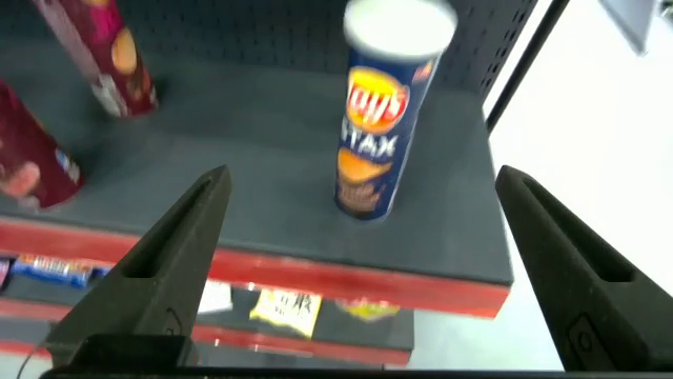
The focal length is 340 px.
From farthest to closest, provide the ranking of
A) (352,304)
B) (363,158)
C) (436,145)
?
(352,304), (436,145), (363,158)

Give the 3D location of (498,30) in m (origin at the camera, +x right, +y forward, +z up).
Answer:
(0.204, 0.438, 0.205)

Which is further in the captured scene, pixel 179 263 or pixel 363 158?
pixel 363 158

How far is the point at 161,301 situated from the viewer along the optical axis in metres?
0.075

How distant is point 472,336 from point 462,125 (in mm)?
961

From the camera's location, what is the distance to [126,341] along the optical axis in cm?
6.2

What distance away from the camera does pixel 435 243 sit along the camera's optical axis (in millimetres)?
352

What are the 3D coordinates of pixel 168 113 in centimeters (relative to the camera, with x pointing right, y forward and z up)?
(-21.8, 44.3, 10.1)

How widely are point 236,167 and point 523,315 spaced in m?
1.216

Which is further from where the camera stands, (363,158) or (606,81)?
(606,81)

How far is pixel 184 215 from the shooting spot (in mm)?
97

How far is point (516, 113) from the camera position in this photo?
6.307ft

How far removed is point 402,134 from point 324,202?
14.8cm

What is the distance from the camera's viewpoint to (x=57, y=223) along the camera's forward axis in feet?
1.127

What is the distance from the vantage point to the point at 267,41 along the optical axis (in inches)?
19.03

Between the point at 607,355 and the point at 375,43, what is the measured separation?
0.176m

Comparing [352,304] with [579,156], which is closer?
[352,304]

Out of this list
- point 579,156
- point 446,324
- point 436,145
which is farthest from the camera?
point 579,156

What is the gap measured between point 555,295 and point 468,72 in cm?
45.9

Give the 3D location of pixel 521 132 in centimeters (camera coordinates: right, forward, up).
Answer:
(97.6, 184.8, 31.7)

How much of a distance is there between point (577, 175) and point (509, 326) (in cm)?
95.8

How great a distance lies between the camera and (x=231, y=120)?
0.442 m

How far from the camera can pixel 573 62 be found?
2.116 meters
